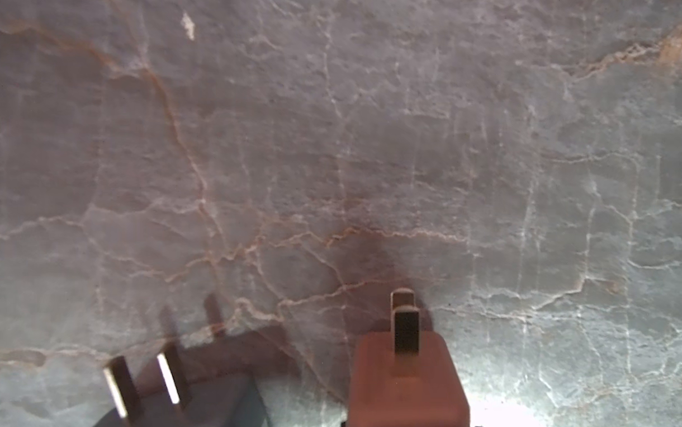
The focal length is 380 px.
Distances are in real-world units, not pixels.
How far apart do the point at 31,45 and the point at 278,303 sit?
0.287 feet

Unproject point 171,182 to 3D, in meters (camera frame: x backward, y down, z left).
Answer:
(-0.114, -0.007, 0.045)

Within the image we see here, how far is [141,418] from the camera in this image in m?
0.104

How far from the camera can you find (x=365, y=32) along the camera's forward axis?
0.107 m

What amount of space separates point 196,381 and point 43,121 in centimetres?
7.7

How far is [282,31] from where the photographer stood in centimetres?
10.9

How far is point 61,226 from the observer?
117 mm

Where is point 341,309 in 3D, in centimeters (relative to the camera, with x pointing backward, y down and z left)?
(-11.4, 2.7, -0.1)

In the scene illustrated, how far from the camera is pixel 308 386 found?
11.7cm

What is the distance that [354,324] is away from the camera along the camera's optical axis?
0.114 metres

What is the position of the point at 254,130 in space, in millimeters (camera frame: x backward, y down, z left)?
(-111, -21, 23)

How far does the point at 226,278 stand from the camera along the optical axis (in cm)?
11.5

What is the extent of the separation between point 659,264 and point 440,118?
8.6cm

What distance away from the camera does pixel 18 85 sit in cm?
11.4

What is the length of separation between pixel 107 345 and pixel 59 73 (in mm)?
69

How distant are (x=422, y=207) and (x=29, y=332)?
0.114 meters

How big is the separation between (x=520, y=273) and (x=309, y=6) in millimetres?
95

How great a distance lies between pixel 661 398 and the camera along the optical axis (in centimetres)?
11.0
